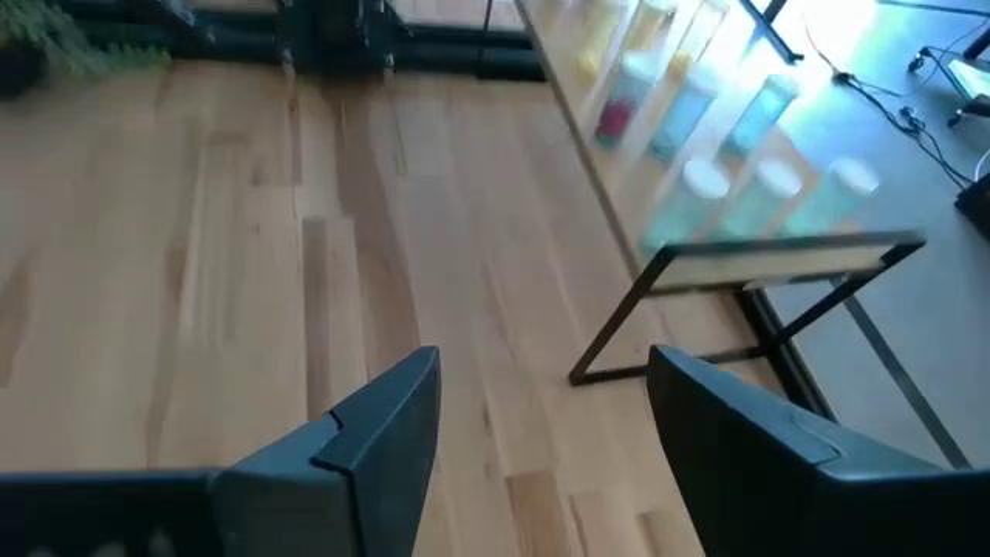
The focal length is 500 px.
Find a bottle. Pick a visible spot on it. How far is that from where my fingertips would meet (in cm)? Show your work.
Where the fingertips would meet: pixel (553, 363), depth ≈ 10.9 cm
Bottle: pixel (851, 183), depth ≈ 29.4 cm
Ahead = object depth - fingertip depth = 29.4 - 10.9 = 18.5 cm
Right of the fingertips ≈ 19.5 cm
Down from the fingertips ≈ -7.5 cm
Distance = √(ahead² + right² + down²) = √(18.5² + 19.5² + (-7.5)²) = 27.9 cm
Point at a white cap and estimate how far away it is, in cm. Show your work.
Pixel: (706, 180)
Edges: (688, 163), (722, 197)
Size in the image = √((722 - 688)² + (197 - 163)²) = 48 px
Actual size ≈ 2.7 cm
Depth = focal length × actual size / size in the image = 500 × 2.7 / 48 = 28.1 cm
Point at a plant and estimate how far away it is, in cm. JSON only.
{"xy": [67, 56], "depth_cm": 44.8}
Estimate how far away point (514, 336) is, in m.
0.427
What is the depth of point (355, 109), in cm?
53.8
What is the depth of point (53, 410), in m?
0.320
